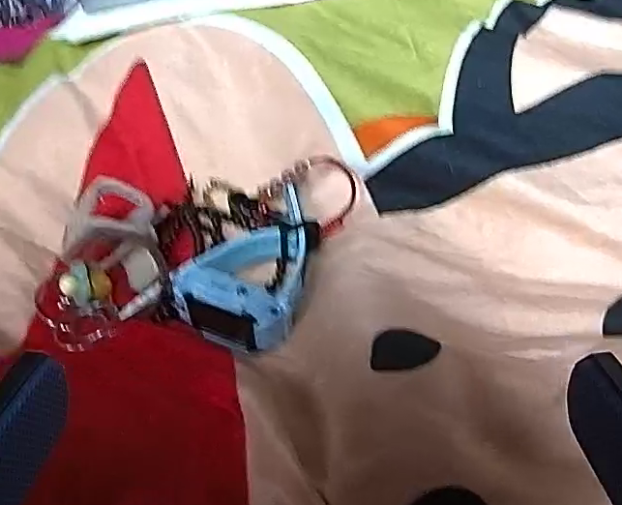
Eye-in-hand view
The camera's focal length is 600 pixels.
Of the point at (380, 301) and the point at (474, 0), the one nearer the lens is the point at (380, 301).
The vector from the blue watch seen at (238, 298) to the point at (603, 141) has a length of 212 mm.
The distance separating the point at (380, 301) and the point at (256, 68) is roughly 196 mm.
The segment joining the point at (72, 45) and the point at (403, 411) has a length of 404 mm.
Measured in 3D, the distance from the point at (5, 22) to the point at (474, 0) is 1182 mm.
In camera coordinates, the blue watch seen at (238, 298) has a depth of 265 mm.
